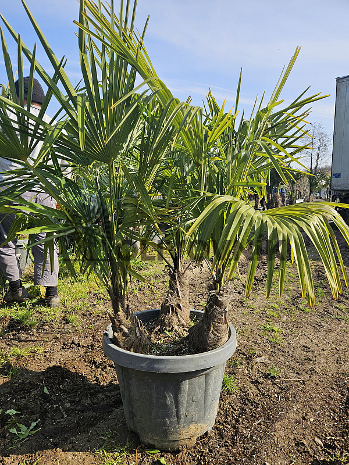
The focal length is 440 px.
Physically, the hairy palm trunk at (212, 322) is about 0.26 m in length.
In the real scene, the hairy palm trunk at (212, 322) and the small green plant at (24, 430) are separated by 0.91 m, point to point.
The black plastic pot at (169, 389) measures 0.49 m across.
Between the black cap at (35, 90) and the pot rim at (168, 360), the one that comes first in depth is the pot rim.
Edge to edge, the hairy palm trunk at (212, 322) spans 0.12 m.
